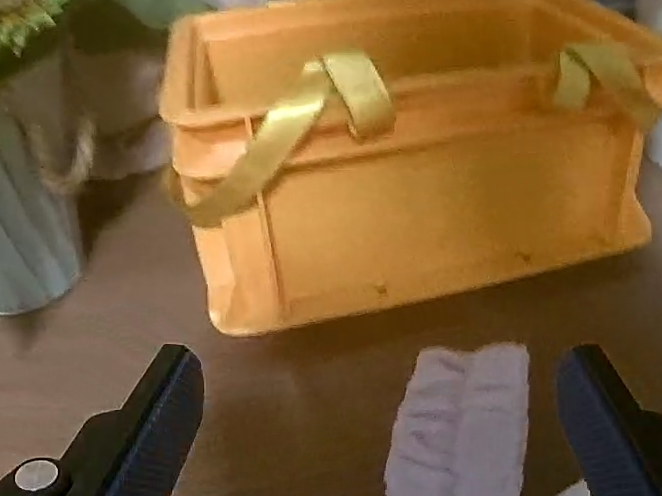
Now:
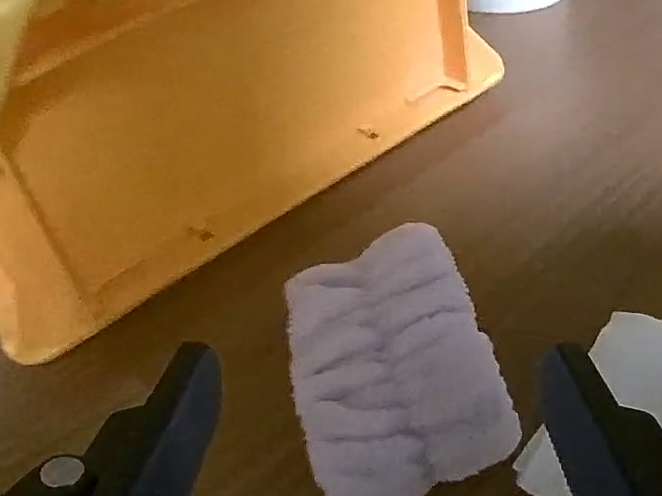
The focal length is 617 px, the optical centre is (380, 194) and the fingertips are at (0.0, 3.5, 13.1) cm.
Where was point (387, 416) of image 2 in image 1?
[439, 457]
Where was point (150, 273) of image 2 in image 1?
[333, 303]
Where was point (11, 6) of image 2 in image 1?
[299, 114]
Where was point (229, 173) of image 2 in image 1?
[413, 255]
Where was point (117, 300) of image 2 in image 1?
[303, 312]
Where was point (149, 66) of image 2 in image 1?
[379, 171]
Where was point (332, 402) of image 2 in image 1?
[413, 436]
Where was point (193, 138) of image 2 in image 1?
[395, 225]
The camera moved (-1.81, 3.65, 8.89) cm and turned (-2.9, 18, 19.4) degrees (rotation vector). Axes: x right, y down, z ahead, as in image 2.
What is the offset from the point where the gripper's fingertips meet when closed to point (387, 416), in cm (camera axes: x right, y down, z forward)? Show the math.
In image 1: (439, 457)
Lens distortion: too large to triangulate
Estimated depth ≈ 14.7 cm
Right of the camera ≈ 0.2 cm
Down from the camera ≈ 5.6 cm
From the fingertips = (right, down, depth) − fingertips = (0.2, 5.6, 14.7) − (0.0, 3.5, 13.1) = (0.2, 2.1, 1.6) cm
Between the fingers? no
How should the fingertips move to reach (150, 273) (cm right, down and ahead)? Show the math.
In image 1: (333, 303)
Lens distortion: significant, but it mostly cancels in the depth
Without the rotation = (333, 303) rotated by (2.9, -18, -19.4) degrees = (169, 321)
Shift in y = 321 − 273 = 48 px
Pixels from centre = 321 − 194 = 127 px
Depth = (focal length × move down − pixels from centre × move ahead) ÷ shift = (617 × 3.65 − 127 × 8.89) ÷ 48 = (2252.05 − 1129.03) ÷ 48 = 1123.02 ÷ 48 = 23.4 cm
Right of the camera ≈ -9.2 cm
Down from the camera ≈ 3.2 cm
From the fingertips = (right, down, depth) − fingertips = (-9.2, 3.2, 23.4) − (0.0, 3.5, 13.1) = (-9.2, -0.3, 10.3) cm
Between the fingers? no
